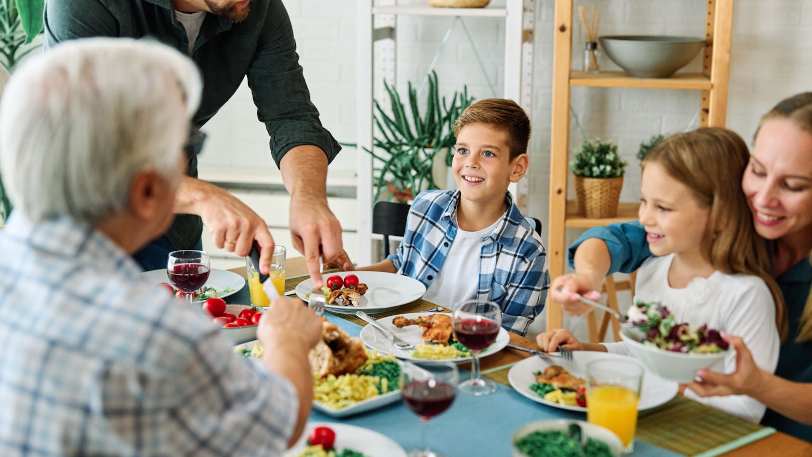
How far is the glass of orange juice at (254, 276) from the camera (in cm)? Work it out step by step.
Opposite edges: (283, 247), (253, 304)
Physical size ≈ 16.1 cm
Apparent size = √((283 - 253)² + (304 - 247)²) = 64 px
Focal length ≈ 780 px
Depth = focal length × physical size / apparent size = 780 × 16.1 / 64 = 196.2 cm
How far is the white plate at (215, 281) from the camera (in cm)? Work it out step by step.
Opposite edges: (146, 271), (241, 289)
Physical size ≈ 26.8 cm
Apparent size = √((241 - 146)² + (289 - 271)²) = 97 px
Depth = focal length × physical size / apparent size = 780 × 26.8 / 97 = 215.5 cm
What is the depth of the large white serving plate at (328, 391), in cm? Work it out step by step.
Opposite edges: (235, 351), (399, 364)
Physical size ≈ 28.5 cm
Apparent size = √((399 - 235)² + (364 - 351)²) = 165 px
Depth = focal length × physical size / apparent size = 780 × 28.5 / 165 = 134.7 cm
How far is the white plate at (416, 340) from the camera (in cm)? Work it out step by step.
Opposite edges: (359, 335), (509, 339)
Physical size ≈ 32.6 cm
Apparent size = √((509 - 359)² + (339 - 335)²) = 150 px
Depth = focal length × physical size / apparent size = 780 × 32.6 / 150 = 169.5 cm
